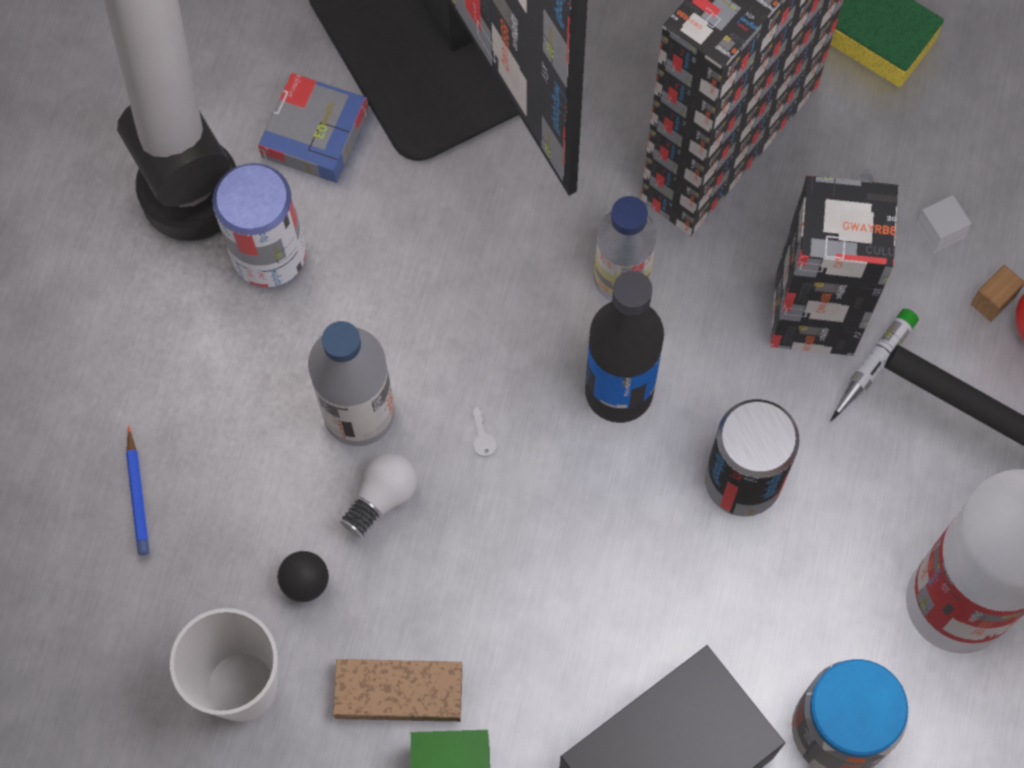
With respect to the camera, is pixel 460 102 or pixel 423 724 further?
pixel 460 102

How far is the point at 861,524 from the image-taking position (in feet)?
5.448

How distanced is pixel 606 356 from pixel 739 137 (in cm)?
24.1

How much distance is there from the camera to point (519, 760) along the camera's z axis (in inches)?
62.83

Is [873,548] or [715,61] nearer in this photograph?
[715,61]

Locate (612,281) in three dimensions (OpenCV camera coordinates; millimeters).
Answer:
(87, -88, 1689)

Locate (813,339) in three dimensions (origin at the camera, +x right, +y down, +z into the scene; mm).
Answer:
(259, -38, 1685)

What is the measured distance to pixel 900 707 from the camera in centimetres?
150.4

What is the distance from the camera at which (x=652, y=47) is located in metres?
1.816

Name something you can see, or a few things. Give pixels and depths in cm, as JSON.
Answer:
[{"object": "ball", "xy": [303, 576], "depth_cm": 160.6}, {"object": "box", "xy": [727, 95], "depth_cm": 152.6}]

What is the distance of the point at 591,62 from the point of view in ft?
5.941

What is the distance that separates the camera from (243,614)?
1.534 metres

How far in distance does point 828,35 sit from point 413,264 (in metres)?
0.414

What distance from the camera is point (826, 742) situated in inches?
59.24

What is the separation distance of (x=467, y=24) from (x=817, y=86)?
351mm

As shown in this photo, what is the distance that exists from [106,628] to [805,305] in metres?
0.640

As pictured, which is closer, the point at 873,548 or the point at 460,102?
the point at 873,548

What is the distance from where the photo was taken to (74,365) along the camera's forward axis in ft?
5.624
